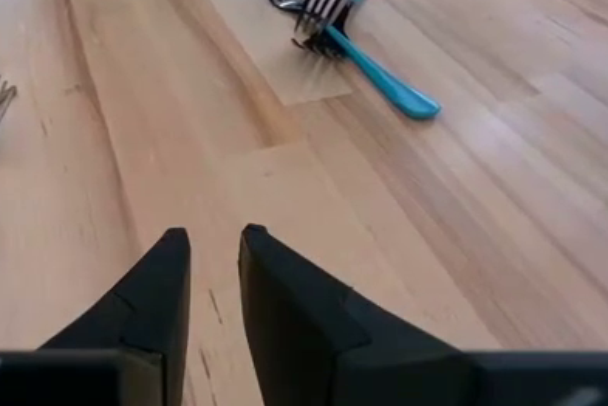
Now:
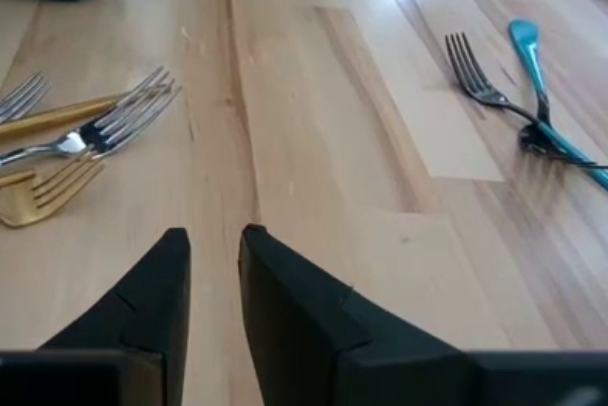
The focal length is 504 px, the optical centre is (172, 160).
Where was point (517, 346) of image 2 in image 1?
[383, 242]
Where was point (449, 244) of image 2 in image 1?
[309, 165]
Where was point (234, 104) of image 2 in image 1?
[83, 89]
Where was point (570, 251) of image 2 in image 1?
[417, 140]
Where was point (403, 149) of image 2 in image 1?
[254, 88]
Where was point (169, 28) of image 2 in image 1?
[6, 29]
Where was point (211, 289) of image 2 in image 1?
[84, 279]
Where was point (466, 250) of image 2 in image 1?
[326, 167]
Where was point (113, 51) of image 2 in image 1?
out of view
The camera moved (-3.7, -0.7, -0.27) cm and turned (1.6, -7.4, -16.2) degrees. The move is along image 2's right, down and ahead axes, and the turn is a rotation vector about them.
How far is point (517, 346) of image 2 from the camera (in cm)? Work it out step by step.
Same point in image 1: (383, 242)
Lens distortion: small
Corrected for the turn = (383, 242) rotated by (-1.6, 7.4, 16.2) degrees = (429, 331)
Disparity in x = 429 − 517 = -88 px
Pixels from centre = 429 − 172 = 257 px
Depth = (focal length × move right − pixels from centre × move ahead) ÷ disparity = (504 × (-3.7) − 257 × (-0.27)) ÷ (-88) = (-1864.8 − (-69.39)) ÷ (-88) = -1795.41 ÷ (-88) = 20.4 cm
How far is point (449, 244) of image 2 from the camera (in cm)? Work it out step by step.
Same point in image 1: (309, 165)
Lens distortion: small
Corrected for the turn = (309, 165) rotated by (-1.6, 7.4, 16.2) degrees = (372, 229)
Disparity in x = 372 − 449 = -77 px
Pixels from centre = 372 − 172 = 200 px
Depth = (focal length × move right − pixels from centre × move ahead) ÷ disparity = (504 × (-3.7) − 200 × (-0.27)) ÷ (-77) = (-1864.8 − (-54)) ÷ (-77) = -1810.8 ÷ (-77) = 23.5 cm
